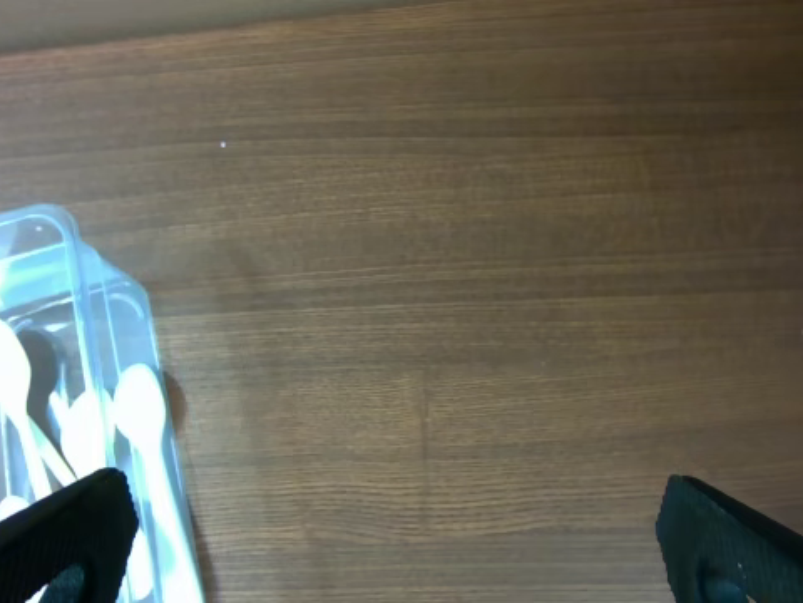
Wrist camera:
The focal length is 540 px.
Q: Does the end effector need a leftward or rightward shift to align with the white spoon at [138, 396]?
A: Left.
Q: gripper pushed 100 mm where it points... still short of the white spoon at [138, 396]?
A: Yes.
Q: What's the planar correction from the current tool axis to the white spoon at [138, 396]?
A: Left 166 mm; down 129 mm.
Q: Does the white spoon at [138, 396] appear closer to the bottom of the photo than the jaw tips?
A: No.
